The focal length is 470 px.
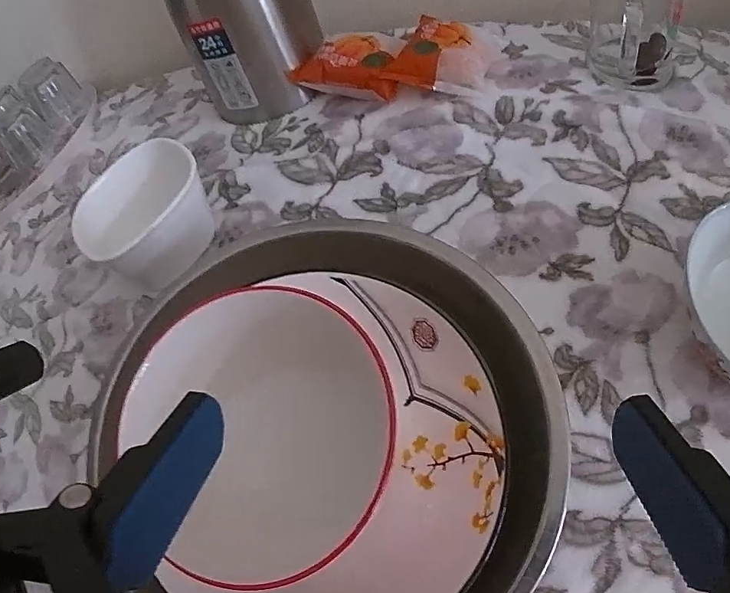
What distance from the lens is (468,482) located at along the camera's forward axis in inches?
7.05

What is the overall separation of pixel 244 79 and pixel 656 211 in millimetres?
347

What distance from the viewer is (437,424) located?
0.20 meters

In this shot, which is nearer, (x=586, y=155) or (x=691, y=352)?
(x=691, y=352)

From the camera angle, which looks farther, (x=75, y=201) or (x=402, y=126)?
(x=75, y=201)

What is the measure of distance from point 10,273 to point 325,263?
0.41m

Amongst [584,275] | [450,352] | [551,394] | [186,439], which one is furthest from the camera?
[584,275]

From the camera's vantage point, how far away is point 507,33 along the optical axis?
40.4 centimetres

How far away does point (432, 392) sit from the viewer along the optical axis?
206 millimetres

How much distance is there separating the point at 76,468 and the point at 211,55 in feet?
1.13

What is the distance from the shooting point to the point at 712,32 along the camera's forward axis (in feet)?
1.14

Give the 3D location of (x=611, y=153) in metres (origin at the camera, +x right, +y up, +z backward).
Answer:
(0.178, 0.102, -0.297)

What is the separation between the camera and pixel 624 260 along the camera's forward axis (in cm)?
25.5

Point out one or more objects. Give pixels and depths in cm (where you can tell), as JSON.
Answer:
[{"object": "glass mug", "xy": [634, 24]}, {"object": "red-rimmed white bowl", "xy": [267, 439]}, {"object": "plain white bowl", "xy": [145, 217]}, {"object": "steel basin", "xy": [528, 353], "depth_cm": 18.1}]

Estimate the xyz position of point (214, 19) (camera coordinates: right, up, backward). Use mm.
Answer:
(-129, 222, -324)

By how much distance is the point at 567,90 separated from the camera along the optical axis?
0.34 meters

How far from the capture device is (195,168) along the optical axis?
305mm
